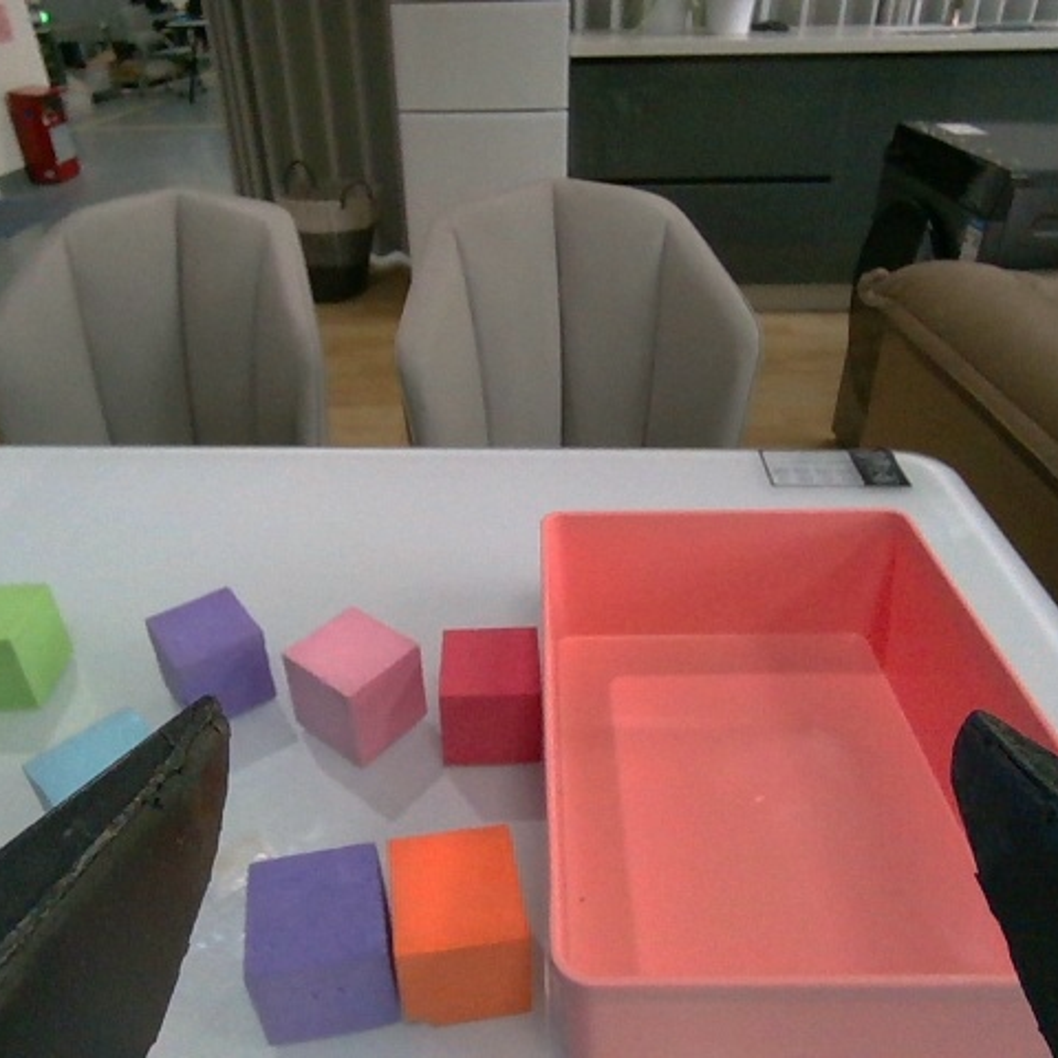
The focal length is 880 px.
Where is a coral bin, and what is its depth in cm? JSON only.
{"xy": [765, 677], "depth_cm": 60.3}
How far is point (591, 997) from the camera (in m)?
0.335
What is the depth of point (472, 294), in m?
1.063
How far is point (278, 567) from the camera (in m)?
0.730
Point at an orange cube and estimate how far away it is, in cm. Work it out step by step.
Pixel: (461, 935)
Edges: (393, 935), (526, 916)
Span in pixels = √((526 - 393)² + (935 - 916)²) = 134 px
Real span ≈ 5.9 cm
Depth = focal length · real span / span in pixels = 880 · 5.9 / 134 = 38.7 cm
